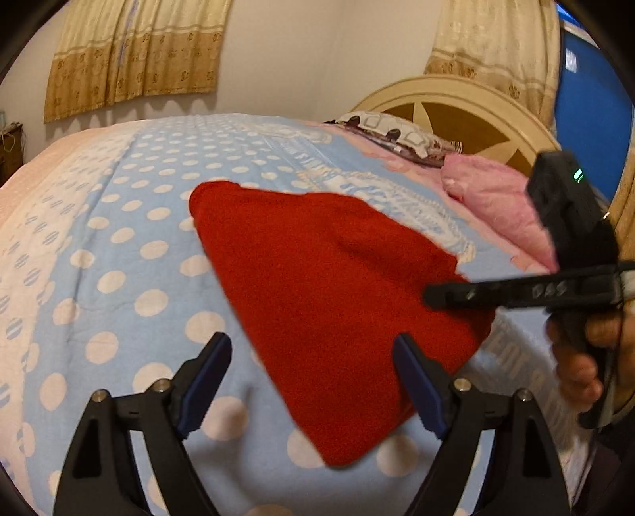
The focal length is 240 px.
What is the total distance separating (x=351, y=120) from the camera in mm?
1088

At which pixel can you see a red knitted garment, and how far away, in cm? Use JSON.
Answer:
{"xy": [326, 286], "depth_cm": 15.9}

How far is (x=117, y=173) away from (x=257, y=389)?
17.74 inches

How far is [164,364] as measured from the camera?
13.2cm

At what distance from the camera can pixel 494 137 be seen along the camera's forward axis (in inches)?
29.44

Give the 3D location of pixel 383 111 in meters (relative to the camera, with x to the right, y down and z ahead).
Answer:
(0.467, -1.023, 1.266)

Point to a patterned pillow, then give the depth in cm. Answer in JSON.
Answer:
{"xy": [397, 133], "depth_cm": 89.9}

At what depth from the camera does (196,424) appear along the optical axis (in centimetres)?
6.6

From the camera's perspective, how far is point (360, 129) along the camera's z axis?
3.478ft

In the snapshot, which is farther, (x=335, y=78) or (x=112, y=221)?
(x=335, y=78)

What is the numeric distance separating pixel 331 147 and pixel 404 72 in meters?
1.05

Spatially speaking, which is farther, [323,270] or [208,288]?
[208,288]

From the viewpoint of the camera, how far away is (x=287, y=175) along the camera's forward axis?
410mm

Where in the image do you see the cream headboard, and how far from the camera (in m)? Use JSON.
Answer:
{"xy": [457, 103], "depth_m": 0.844}

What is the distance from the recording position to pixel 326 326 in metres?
0.14

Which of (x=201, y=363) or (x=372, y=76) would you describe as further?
(x=372, y=76)

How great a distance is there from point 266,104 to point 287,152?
1646 millimetres

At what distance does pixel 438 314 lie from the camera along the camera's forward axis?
0.493ft

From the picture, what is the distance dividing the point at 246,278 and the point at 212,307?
46 mm

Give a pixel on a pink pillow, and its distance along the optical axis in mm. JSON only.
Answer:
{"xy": [496, 203], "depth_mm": 503}

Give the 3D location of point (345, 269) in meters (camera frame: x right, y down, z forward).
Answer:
(0.025, -0.001, 0.173)

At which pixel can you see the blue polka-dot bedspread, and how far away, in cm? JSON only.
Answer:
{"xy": [131, 278], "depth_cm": 17.8}
